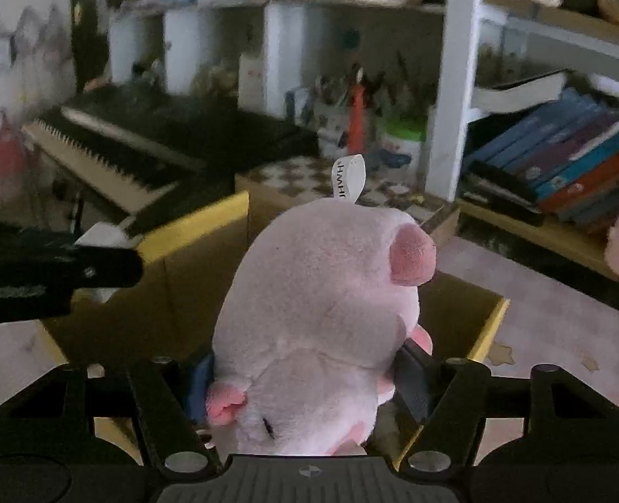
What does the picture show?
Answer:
A black robotic gripper holds a pink plush toy over a box, with a piano-style keyboard and shelves of books in the background.
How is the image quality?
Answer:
The image is somewhat soft and grainy, with a blurry background.
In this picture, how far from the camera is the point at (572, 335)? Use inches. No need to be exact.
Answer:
Approximately 15 inches.
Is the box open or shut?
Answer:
The box is open.
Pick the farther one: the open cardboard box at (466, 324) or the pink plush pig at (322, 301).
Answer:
I think the open cardboard box.
